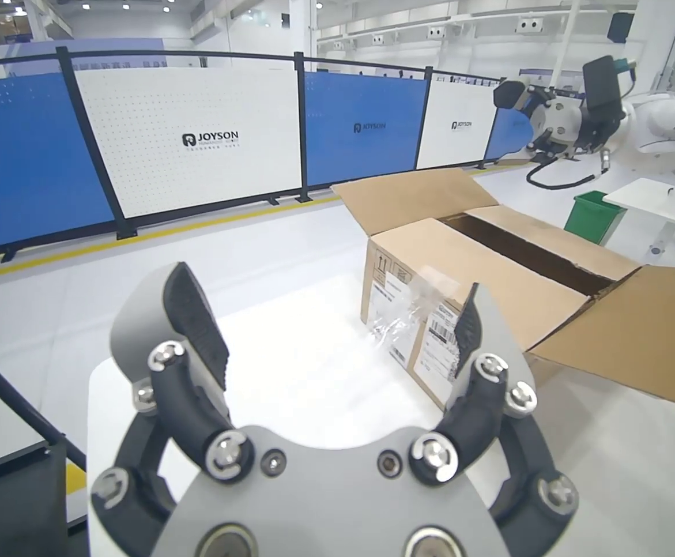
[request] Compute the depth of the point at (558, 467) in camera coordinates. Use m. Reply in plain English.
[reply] Roughly 0.30 meters from the viewpoint.
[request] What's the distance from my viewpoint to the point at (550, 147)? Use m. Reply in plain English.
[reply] Close to 0.38 meters.
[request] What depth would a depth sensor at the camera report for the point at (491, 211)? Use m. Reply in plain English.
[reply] Maybe 0.47 meters.
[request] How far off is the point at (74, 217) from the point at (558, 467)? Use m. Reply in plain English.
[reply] That's roughly 2.65 meters.
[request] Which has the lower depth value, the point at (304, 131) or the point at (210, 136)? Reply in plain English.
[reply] The point at (210, 136) sits closer.
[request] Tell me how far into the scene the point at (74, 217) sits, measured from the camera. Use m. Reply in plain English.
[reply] Around 1.80 meters.
